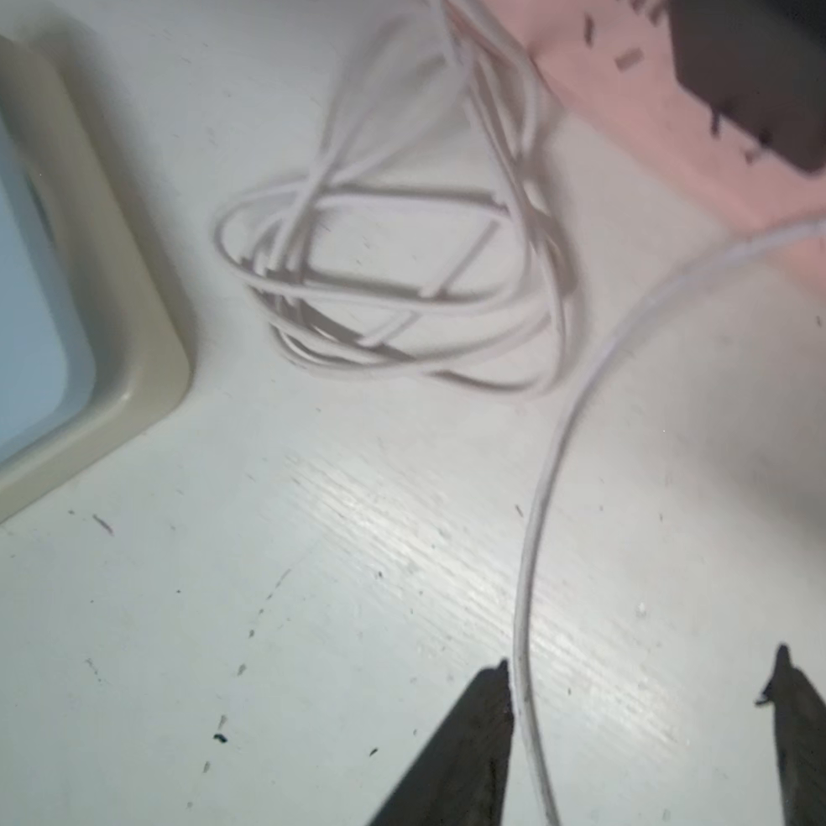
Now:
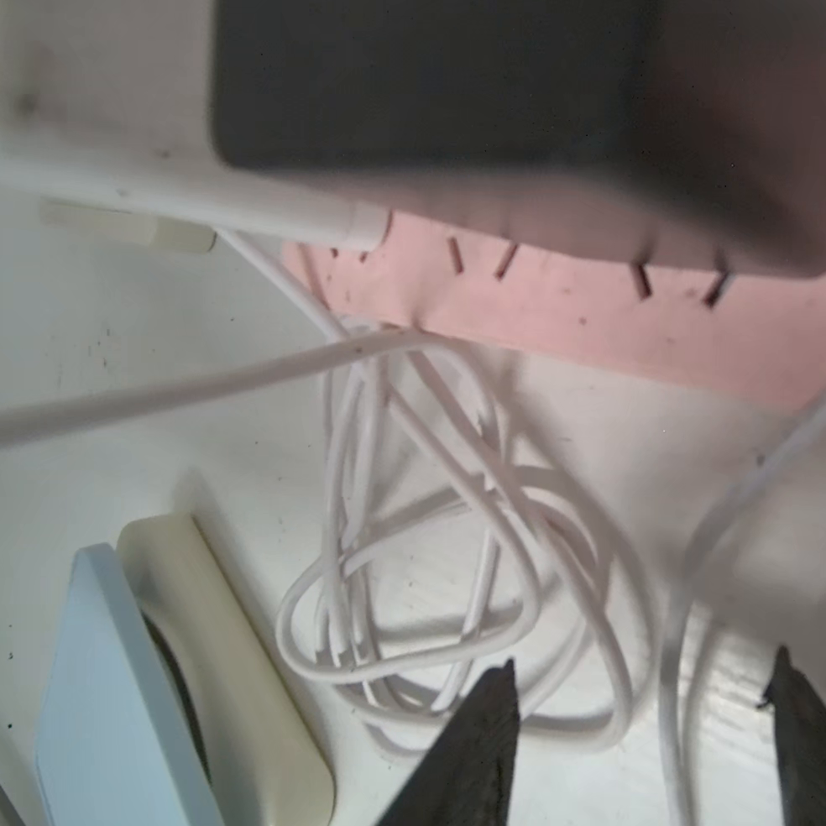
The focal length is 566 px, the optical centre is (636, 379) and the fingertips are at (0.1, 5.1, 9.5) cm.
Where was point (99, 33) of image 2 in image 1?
out of view
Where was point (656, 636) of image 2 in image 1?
[583, 349]
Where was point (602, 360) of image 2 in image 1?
[664, 157]
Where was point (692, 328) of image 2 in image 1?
[734, 168]
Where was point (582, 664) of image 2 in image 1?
[519, 349]
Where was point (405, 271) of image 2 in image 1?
[539, 14]
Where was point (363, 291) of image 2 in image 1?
[490, 3]
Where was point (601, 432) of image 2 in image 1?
[601, 208]
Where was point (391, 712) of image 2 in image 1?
[307, 330]
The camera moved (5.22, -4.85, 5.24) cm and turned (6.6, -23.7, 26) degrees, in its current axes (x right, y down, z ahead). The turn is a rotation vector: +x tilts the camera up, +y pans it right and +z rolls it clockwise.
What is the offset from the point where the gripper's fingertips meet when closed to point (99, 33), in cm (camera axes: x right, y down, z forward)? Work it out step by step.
In image 1: out of view, so can't triangulate
Depth ~ 7.7 cm
Right of the camera ~ -7.3 cm
Down from the camera ~ -4.4 cm
Offset = (right, down, depth) - fingertips = (-7.3, -4.4, 7.7) - (0.1, 5.1, 9.5) = (-7.4, -9.5, -1.8) cm
Would the fingertips close on that exact spot? no
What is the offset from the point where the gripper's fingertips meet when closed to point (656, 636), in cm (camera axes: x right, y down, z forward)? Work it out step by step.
In image 1: (583, 349)
Lens distortion: small
With the camera's turn undone = (583, 349) rotated by (-6.6, 23.7, -26) degrees = (822, 386)
Shift in y = 386 - 636 = -250 px
Pixels from centre = 386 - 379 = 7 px
Depth = (focal length * move down - pixels from centre * move ahead) / shift = (566 * (-4.85) - 7 * 5.24) / (-250) = (-2745.1 - 36.68) / (-250) = -2781.78 / (-250) = 11.1 cm
Right of the camera ~ 0.4 cm
Down from the camera ~ 4.8 cm
Offset = (right, down, depth) - fingertips = (0.4, 4.8, 11.1) - (0.1, 5.1, 9.5) = (0.3, -0.3, 1.6) cm
Would the fingertips close on that exact spot? no
